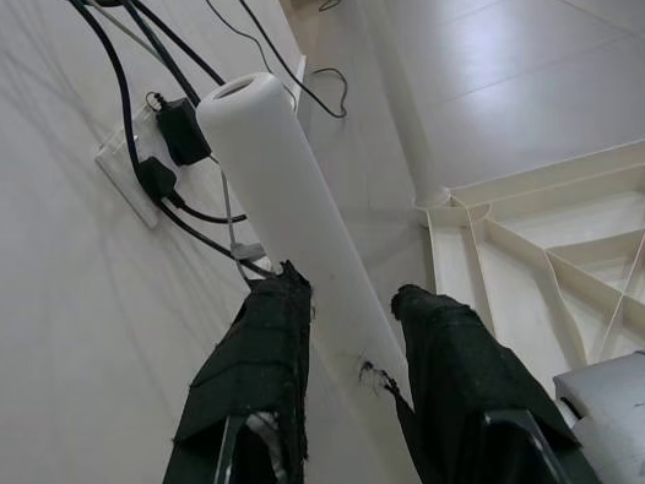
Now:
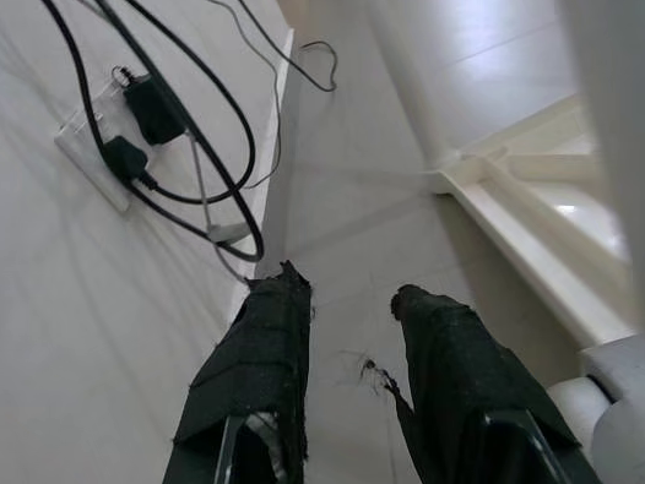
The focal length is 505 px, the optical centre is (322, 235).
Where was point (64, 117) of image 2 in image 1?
[103, 137]
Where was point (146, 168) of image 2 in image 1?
[175, 187]
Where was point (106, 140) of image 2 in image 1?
[140, 160]
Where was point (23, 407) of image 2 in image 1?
[66, 406]
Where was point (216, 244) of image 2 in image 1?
[238, 261]
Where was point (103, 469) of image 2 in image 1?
[131, 469]
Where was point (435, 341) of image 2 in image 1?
on the gripper
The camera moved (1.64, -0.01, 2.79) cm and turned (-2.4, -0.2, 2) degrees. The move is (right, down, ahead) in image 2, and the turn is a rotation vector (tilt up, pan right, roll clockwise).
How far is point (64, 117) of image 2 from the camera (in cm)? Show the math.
Same point in image 1: (103, 137)
Lens distortion: small
Corrected for the turn = (103, 137) rotated by (2.4, 0.2, -2) degrees = (100, 123)
Parallax in x = 100 - 64 = 36 px
Pixels from centre = 100 - 322 = -222 px
Depth = (focal length × move right - pixels from centre × move ahead) / parallax = (505 × 1.64 - (-222) × 2.79) / 36 = (828.2 - (-619.38)) / 36 = 1447.58 / 36 = 40.2 cm
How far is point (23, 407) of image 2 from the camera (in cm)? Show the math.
Same point in image 1: (66, 406)
Lens distortion: small
Corrected for the turn = (66, 406) rotated by (2.4, 0.2, -2) degrees = (77, 391)
Parallax in x = 77 - 23 = 54 px
Pixels from centre = 77 - 322 = -245 px
Depth = (focal length × move right - pixels from centre × move ahead) / parallax = (505 × 1.64 - (-245) × 2.79) / 54 = (828.2 - (-683.55)) / 54 = 1511.75 / 54 = 28.0 cm
